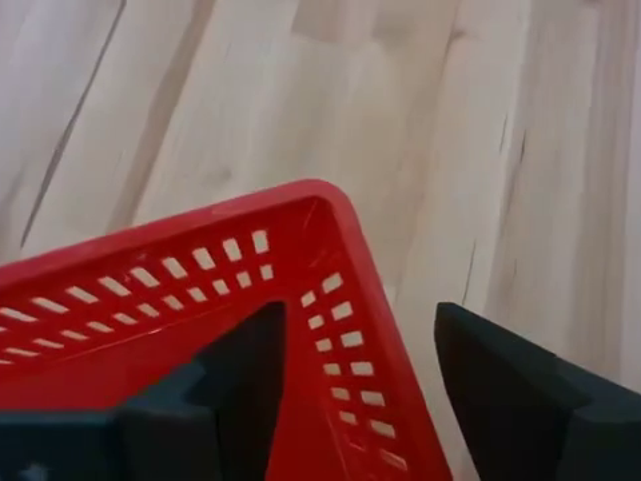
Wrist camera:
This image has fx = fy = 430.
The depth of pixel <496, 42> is 0.256 m.
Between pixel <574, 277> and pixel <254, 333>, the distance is 0.208 m.
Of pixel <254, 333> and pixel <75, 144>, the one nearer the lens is pixel <254, 333>.
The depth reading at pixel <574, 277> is 0.229 m.
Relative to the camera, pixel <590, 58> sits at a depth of 0.261 m.
